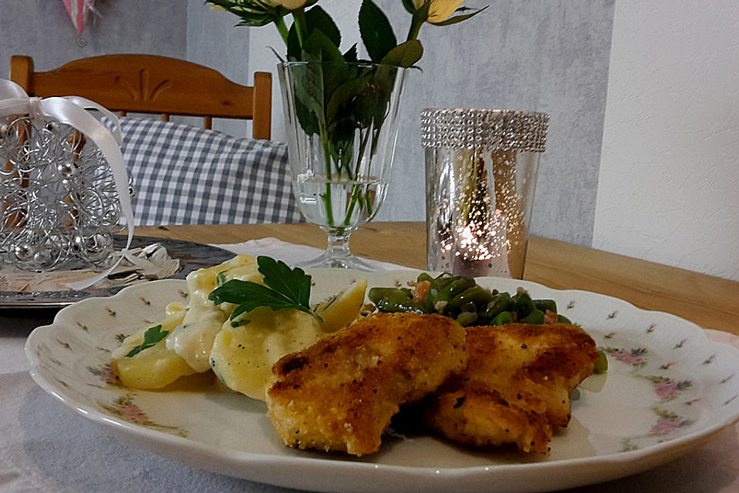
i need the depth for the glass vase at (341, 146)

29.6 in

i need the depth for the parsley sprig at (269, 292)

20.5 in

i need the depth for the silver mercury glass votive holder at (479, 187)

29.9 in

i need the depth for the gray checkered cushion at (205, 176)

57.9 in

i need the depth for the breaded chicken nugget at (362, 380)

18.3 in

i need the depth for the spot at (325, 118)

29.2 in

